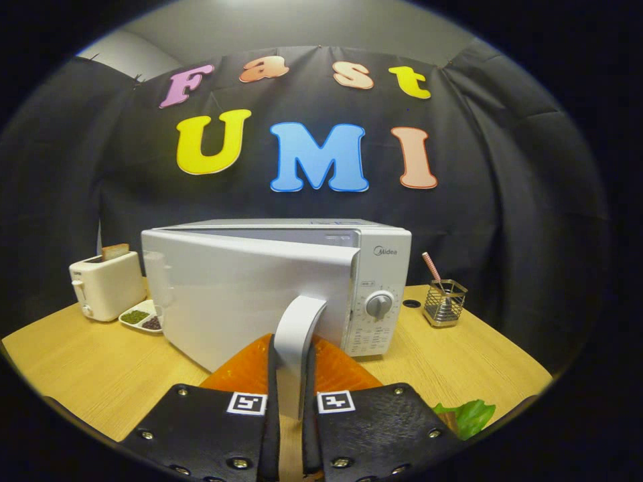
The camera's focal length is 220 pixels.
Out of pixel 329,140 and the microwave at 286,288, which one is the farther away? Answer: pixel 329,140
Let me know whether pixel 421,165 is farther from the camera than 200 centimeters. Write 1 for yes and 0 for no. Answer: 0
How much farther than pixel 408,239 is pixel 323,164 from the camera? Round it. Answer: 42 centimeters
